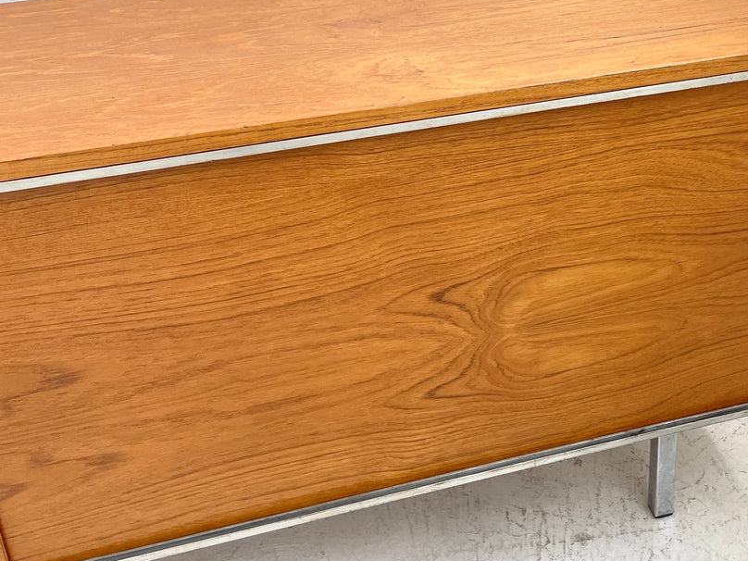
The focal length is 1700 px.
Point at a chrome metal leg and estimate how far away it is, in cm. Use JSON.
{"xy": [661, 475], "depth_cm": 203.5}
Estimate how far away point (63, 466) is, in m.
1.747
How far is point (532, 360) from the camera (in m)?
1.857
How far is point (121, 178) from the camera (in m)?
1.668
